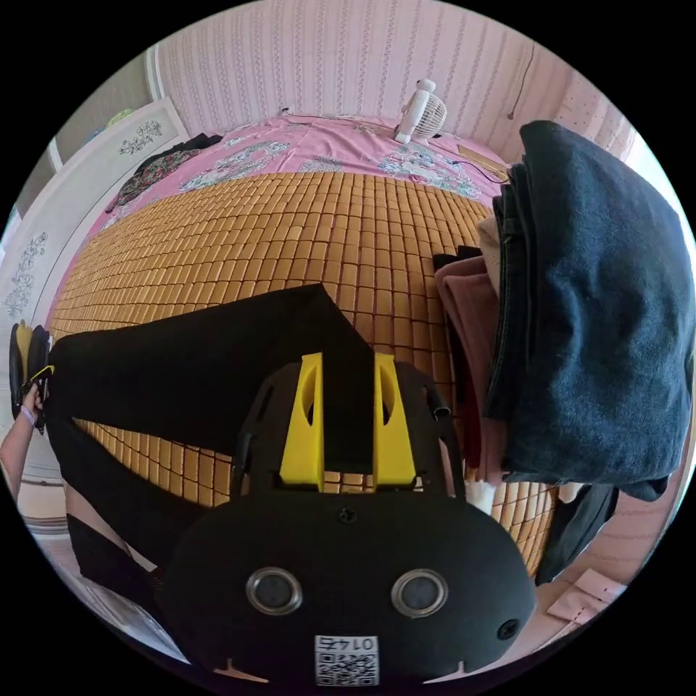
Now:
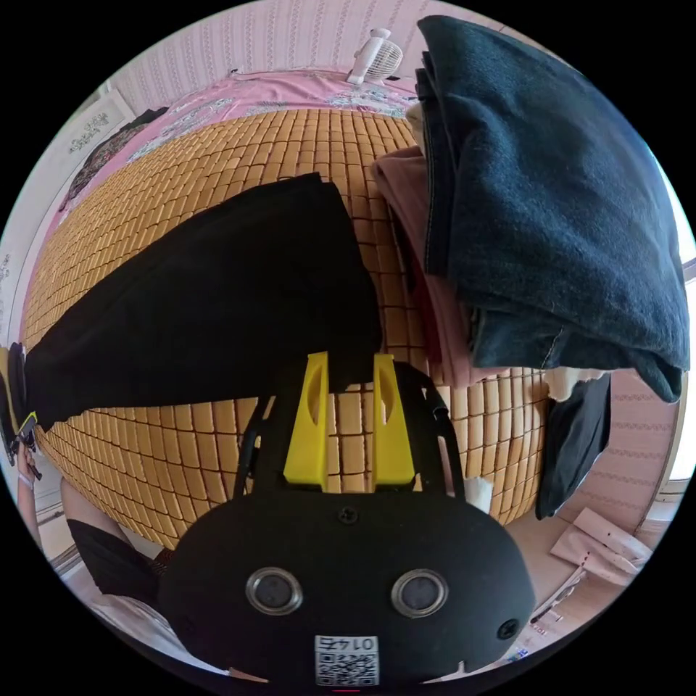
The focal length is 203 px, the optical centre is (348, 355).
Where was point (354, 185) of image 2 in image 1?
[414, 281]
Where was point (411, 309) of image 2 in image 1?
[457, 418]
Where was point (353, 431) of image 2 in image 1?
hidden
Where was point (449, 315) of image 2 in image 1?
[493, 444]
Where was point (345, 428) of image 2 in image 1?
hidden
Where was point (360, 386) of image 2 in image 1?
hidden
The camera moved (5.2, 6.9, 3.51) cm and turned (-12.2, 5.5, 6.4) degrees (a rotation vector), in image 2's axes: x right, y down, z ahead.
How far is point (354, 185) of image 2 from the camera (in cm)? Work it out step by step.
Match in image 1: (414, 281)
Lens distortion: too large to triangulate
Depth ≈ 25.4 cm
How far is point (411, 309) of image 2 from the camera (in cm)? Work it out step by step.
Match in image 1: (457, 418)
Lens distortion: too large to triangulate
Depth ≈ 23.2 cm
